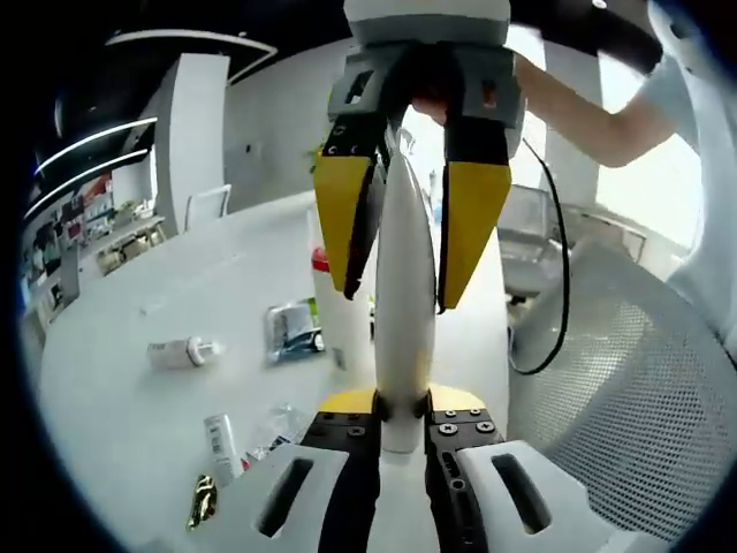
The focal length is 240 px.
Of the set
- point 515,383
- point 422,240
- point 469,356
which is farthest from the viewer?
point 469,356

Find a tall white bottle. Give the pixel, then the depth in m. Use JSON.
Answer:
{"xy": [403, 288], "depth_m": 0.077}

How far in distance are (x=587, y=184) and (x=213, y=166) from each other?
3.789 meters

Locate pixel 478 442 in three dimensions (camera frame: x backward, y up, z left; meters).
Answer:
(-0.060, -0.049, -0.026)

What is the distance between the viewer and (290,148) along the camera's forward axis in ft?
7.235

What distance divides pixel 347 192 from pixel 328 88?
2.717 meters

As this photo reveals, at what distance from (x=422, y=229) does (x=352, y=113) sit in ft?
0.183

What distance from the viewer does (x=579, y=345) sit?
0.201 meters

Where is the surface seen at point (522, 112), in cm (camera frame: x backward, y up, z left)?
(-6.8, 6.7, -5.0)

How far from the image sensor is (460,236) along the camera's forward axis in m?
0.068

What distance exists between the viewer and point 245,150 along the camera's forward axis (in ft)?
7.508

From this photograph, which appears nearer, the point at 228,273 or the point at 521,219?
the point at 228,273

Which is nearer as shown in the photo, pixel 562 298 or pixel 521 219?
pixel 562 298

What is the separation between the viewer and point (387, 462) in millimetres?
154

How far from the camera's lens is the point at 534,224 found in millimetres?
1385

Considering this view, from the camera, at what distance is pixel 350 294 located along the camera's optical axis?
8.0 centimetres

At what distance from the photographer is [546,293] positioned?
10.48 inches

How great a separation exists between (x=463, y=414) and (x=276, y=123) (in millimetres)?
3049
